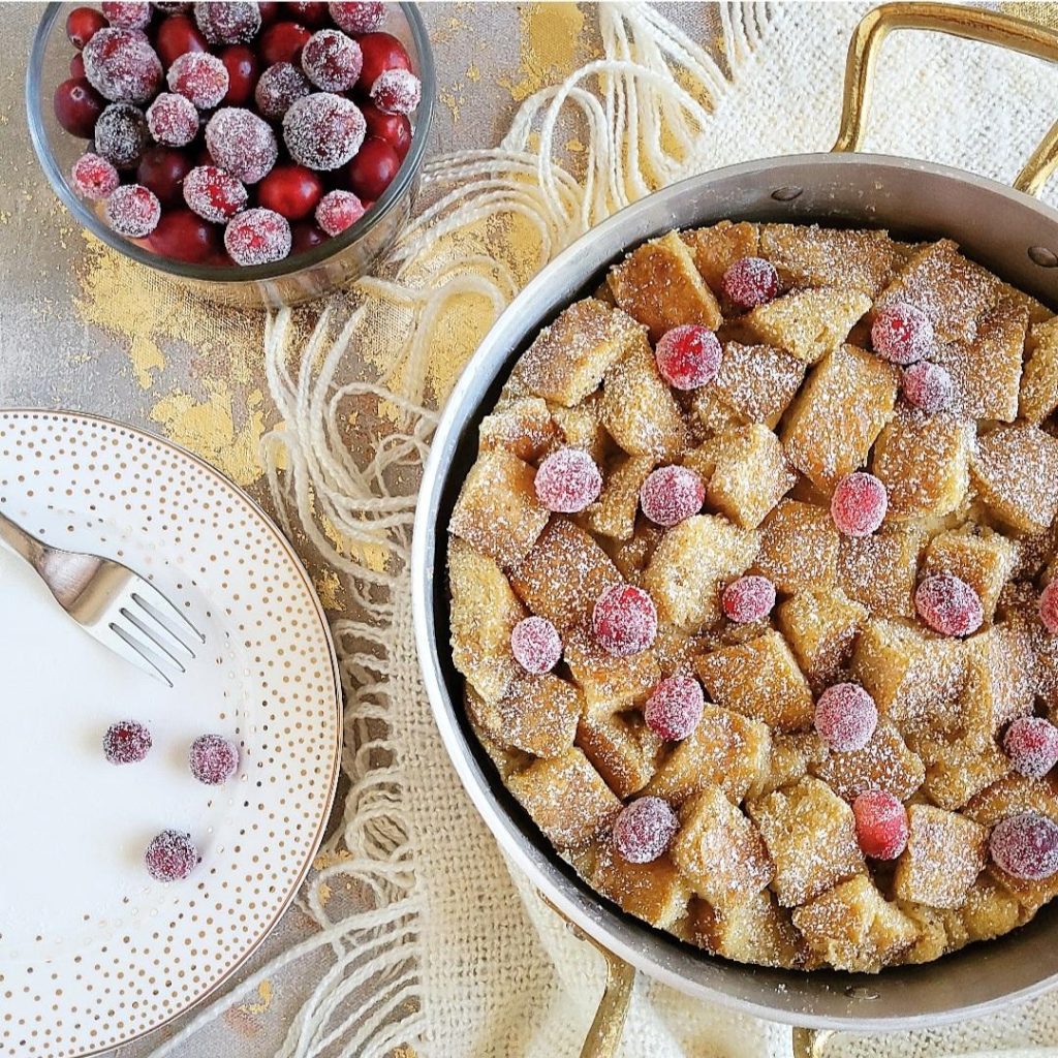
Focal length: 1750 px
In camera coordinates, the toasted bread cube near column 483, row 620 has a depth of four hundred ninety-six millimetres.
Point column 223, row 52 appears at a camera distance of five hundred thirty-six millimetres.
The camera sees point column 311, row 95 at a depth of five hundred twenty-five millimetres.
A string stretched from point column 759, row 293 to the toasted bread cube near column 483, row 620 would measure one hundred twenty-four millimetres.
